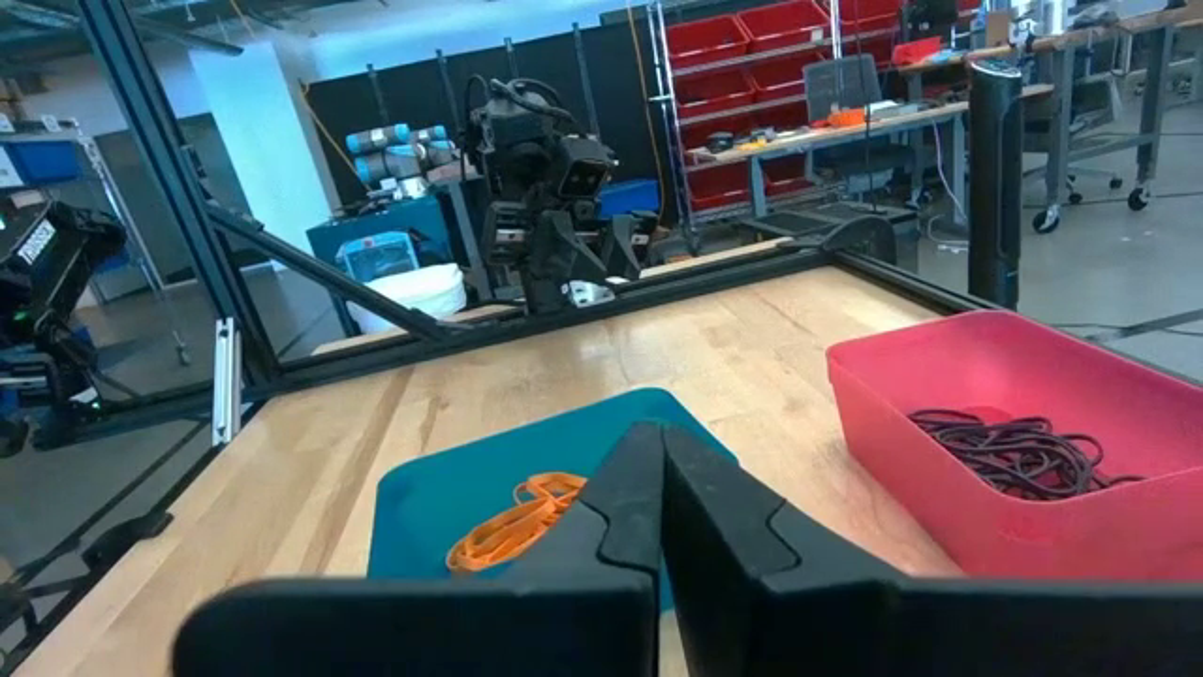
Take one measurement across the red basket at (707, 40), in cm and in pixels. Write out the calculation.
Actual size ≈ 44.6 cm
Edge pixels: (667, 48), (744, 33)
Apparent size = sqrt((744 - 667)^2 + (48 - 33)^2) = 78 px
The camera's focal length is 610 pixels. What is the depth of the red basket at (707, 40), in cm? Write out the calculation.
Depth = focal length * actual size / apparent size = 610 * 44.6 / 78 = 348.8 cm
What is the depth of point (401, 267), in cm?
264.1
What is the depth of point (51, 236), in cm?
70.1
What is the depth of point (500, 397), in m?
0.605
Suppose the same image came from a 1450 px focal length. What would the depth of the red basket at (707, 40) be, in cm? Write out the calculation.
Depth = focal length * actual size / apparent size = 1450 * 44.6 / 78 = 829.1 cm
